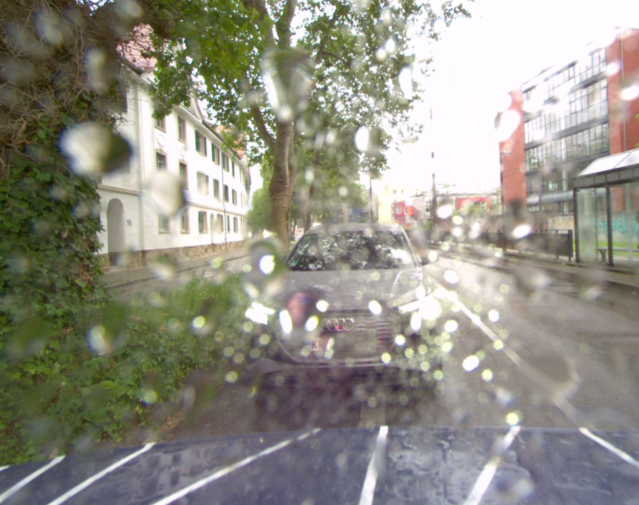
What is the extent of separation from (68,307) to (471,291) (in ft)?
26.7

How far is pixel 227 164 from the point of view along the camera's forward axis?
4002 centimetres

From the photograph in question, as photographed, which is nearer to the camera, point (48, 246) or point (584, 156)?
point (48, 246)

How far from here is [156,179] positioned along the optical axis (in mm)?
23084

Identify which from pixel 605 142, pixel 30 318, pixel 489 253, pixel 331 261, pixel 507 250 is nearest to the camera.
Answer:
pixel 30 318

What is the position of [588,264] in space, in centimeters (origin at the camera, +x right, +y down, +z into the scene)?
(798, 38, 1034)

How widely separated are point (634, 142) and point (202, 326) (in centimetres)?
3774

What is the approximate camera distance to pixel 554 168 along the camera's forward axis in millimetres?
37012

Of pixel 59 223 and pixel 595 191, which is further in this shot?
pixel 595 191

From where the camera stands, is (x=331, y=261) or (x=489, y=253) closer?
(x=331, y=261)

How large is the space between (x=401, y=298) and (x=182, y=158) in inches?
1018

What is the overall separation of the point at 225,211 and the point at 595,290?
108ft

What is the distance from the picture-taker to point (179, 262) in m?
25.8

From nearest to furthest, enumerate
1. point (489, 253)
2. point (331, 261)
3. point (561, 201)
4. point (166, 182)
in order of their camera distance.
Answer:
point (331, 261) < point (489, 253) < point (166, 182) < point (561, 201)

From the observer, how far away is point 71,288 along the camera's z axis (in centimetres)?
378

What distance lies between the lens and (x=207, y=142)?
3268cm

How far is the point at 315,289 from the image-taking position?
3984 millimetres

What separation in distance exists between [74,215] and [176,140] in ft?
79.1

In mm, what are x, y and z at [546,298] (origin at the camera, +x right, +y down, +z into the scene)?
(4944, 1010, 7786)

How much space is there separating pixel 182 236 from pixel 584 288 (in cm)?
2326

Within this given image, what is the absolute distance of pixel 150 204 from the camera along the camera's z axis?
22.5 metres

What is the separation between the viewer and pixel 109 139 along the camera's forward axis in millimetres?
4175

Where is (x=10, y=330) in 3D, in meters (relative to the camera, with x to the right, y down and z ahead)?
(-2.18, 0.55, 3.29)
